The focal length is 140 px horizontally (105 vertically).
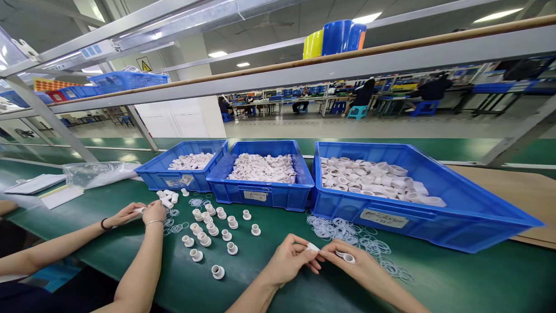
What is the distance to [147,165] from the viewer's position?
56.7 centimetres

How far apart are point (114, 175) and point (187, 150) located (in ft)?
1.536

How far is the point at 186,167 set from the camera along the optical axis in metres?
0.771

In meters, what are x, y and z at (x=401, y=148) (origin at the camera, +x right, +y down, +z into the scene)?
(0.525, -0.053, 0.825)

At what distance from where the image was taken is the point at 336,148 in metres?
0.867

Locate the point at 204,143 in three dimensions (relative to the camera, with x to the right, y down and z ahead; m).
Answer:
(-0.504, -0.118, 0.897)

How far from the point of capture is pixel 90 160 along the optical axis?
601mm

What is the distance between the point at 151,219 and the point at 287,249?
42.8 centimetres

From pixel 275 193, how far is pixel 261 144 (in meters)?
0.469

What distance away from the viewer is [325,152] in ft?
2.899

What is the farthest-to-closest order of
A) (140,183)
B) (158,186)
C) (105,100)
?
(140,183), (158,186), (105,100)

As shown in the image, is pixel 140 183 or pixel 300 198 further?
pixel 140 183

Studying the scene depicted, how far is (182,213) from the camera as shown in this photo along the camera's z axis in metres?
0.490

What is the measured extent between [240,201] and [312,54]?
632mm

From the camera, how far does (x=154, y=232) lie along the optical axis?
0.349m

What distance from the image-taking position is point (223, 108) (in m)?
5.128

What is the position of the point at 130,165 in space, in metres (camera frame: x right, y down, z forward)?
(-0.909, 0.076, 0.670)

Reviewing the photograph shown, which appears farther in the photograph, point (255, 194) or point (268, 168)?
point (268, 168)

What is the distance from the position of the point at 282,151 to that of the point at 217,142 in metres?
0.443

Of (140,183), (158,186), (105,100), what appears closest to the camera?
(105,100)

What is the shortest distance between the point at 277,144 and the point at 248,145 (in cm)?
17.4

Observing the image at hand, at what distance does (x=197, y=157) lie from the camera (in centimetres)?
84.9

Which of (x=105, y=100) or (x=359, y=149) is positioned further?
(x=359, y=149)
